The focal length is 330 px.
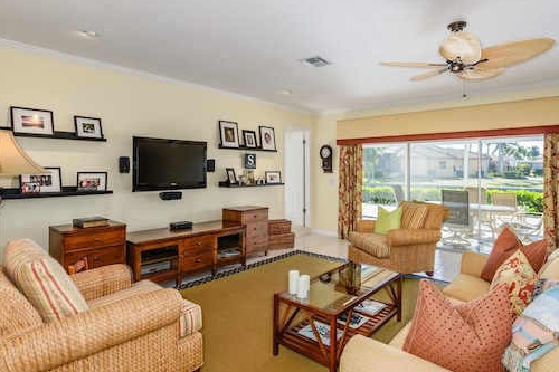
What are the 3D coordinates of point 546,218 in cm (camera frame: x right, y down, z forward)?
(357, 43, 405)

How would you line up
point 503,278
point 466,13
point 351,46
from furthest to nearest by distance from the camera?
point 351,46
point 466,13
point 503,278

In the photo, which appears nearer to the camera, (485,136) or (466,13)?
(466,13)

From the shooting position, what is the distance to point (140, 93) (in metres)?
4.19

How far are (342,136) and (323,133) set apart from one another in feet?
1.78

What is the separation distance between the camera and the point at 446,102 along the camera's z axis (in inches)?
194

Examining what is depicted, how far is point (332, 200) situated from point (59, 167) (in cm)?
441

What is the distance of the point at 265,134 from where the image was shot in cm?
561

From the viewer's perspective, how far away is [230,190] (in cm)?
524

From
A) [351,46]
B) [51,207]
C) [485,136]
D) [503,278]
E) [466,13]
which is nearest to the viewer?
[503,278]

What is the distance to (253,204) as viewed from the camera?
5.54 meters

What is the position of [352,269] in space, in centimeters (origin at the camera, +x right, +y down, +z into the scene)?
(72, 81, 313)

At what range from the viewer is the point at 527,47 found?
2.01 meters

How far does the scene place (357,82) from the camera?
429cm

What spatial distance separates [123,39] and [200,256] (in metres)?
2.45

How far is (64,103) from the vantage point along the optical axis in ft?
11.9

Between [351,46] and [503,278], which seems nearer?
[503,278]

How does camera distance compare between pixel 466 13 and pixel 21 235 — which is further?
pixel 21 235

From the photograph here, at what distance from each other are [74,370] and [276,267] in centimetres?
295

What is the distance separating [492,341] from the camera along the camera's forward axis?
3.80 feet

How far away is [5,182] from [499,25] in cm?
464

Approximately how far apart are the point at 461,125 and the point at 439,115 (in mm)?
374

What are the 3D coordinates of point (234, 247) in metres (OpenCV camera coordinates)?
(-0.59, 0.83, 4.54)
